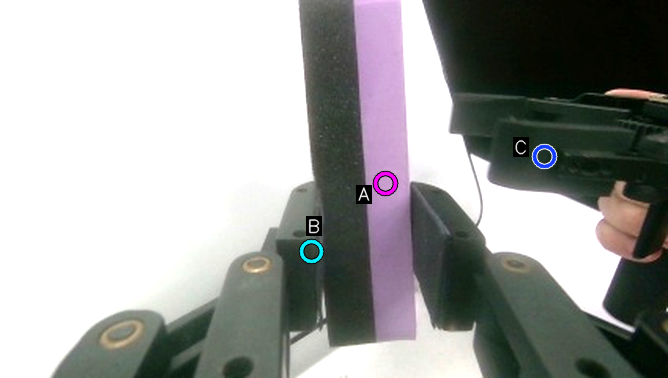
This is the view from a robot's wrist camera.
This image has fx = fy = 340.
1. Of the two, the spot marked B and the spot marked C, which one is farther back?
The spot marked C.
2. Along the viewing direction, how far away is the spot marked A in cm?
About 8.8 cm.
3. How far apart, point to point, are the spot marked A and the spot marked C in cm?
About 6.7 cm.
